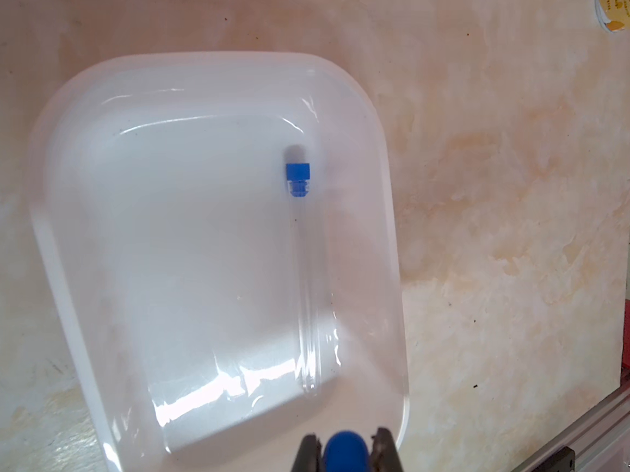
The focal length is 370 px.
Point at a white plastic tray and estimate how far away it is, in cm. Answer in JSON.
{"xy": [165, 137], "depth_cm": 20.6}
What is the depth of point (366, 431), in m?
0.258
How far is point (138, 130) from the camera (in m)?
0.199
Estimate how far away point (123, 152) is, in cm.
19.7
